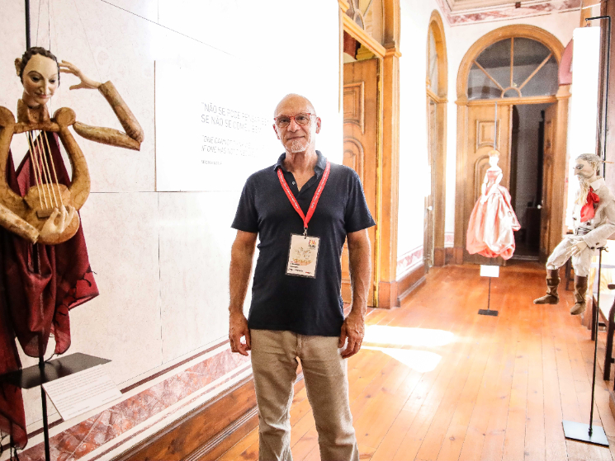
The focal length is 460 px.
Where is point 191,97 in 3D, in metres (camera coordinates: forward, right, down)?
(2.13, -0.53, -0.61)

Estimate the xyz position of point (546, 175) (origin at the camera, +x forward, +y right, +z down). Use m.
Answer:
(7.64, 3.86, -0.89)

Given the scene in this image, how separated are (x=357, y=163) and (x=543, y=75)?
4.21 meters

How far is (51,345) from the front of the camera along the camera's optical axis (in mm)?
1522

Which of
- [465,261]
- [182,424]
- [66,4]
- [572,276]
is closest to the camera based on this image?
[66,4]

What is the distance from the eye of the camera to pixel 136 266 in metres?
1.87

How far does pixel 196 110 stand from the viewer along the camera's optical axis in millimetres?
2161

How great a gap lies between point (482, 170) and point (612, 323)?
17.0 feet

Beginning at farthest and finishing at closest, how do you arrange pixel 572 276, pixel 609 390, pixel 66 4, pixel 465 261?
1. pixel 465 261
2. pixel 572 276
3. pixel 609 390
4. pixel 66 4

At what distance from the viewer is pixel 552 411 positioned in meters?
2.85

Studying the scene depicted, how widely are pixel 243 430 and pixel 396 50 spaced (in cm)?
421

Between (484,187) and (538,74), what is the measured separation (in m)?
3.16

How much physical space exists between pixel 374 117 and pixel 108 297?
404 cm

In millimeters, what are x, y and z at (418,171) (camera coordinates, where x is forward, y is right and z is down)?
(6386, 1515, -810)

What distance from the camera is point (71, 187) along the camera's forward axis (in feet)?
3.90

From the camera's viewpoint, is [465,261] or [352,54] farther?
[465,261]

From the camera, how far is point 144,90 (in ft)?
6.21

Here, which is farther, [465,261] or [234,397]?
[465,261]

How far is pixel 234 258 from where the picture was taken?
1769 mm

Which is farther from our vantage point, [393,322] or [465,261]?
[465,261]

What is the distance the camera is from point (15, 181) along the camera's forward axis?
1148 millimetres

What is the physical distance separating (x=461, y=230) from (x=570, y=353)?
4423 millimetres

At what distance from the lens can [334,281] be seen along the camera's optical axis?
1700 mm
